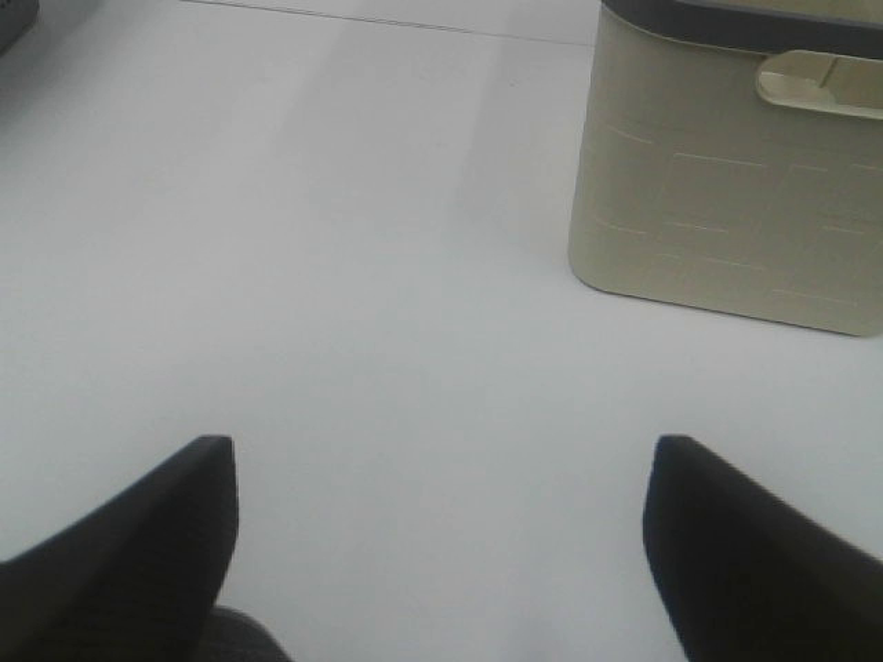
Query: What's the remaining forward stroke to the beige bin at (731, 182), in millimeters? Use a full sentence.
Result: Projected onto the approach axis, the distance from the fingertips to the beige bin at (731, 182) comes to 271 mm.
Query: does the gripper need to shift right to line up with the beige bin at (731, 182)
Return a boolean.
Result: True
